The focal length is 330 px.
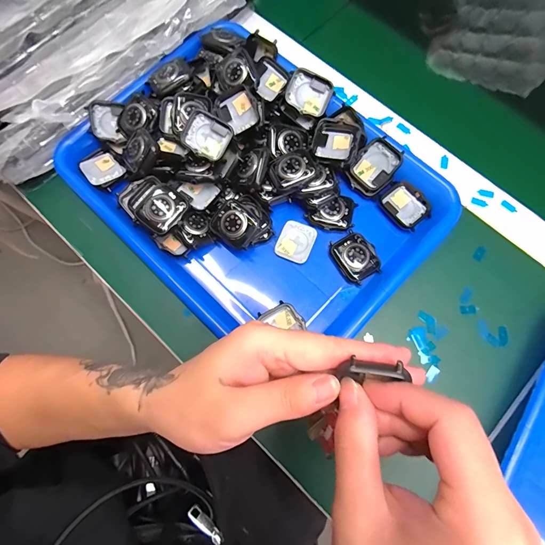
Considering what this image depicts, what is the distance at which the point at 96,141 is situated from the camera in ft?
1.08

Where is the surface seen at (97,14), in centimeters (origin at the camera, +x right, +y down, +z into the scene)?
(-15.6, -23.0, 29.0)

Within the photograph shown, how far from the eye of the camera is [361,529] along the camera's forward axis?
5.57 inches

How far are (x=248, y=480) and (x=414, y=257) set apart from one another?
1.047 feet

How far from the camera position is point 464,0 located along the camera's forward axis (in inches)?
24.88

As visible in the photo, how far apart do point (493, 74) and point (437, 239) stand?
2.409 ft

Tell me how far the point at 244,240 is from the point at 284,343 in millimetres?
144

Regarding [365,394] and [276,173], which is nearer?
[365,394]

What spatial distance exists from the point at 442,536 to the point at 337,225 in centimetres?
24.0

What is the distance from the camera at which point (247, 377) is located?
0.17 metres

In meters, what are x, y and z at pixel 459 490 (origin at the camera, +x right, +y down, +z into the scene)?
(0.071, 0.083, 0.124)

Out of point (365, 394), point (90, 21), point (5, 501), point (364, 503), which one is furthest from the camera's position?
point (90, 21)

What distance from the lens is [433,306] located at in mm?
305

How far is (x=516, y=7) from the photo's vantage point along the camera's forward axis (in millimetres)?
636

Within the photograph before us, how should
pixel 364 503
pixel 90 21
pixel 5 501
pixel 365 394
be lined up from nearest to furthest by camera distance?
pixel 364 503
pixel 365 394
pixel 5 501
pixel 90 21

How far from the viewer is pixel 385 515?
0.455 feet

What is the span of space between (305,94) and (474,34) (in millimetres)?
644

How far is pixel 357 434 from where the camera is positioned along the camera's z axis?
15.7 centimetres

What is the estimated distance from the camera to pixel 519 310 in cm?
30.3

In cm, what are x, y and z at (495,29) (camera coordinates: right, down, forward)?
(46.6, -50.9, 68.0)

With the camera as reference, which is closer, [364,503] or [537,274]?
[364,503]

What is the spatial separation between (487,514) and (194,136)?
1.070 ft
